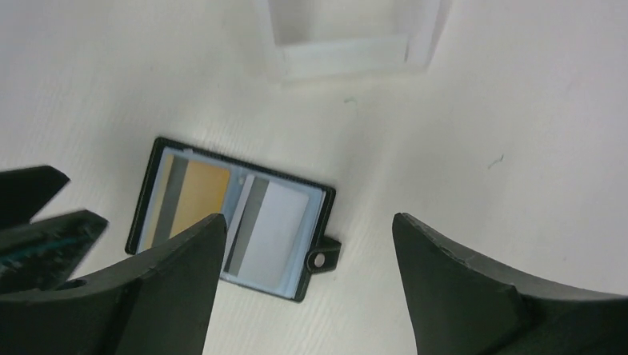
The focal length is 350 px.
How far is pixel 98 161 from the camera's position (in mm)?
288

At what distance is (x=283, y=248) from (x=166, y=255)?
199 millimetres

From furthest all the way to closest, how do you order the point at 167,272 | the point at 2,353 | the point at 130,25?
the point at 130,25, the point at 167,272, the point at 2,353

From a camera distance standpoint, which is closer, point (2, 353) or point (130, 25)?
point (2, 353)

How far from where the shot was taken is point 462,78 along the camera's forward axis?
0.29m

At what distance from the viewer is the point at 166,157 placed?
28.1 centimetres

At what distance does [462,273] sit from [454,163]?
230 mm

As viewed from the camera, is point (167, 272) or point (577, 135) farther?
point (577, 135)

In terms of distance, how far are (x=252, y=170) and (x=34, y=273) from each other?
167 mm

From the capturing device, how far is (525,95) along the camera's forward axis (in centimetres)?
29.2

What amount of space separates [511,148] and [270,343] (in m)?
0.27

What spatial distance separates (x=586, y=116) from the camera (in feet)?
0.96

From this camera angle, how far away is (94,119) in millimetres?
286

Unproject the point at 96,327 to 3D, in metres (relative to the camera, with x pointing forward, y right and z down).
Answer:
(0.060, -0.039, 0.027)

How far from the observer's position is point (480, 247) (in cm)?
29.7

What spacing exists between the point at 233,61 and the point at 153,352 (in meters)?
0.25

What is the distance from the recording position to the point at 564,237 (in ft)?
0.98

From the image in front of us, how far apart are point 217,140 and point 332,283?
0.16m

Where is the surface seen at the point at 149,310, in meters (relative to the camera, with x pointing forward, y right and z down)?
(0.080, -0.038, 0.031)

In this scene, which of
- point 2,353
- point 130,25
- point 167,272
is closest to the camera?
point 2,353

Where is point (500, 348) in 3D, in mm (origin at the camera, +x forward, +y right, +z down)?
(65, 36, 33)

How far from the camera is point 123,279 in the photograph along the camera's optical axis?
3.04 inches
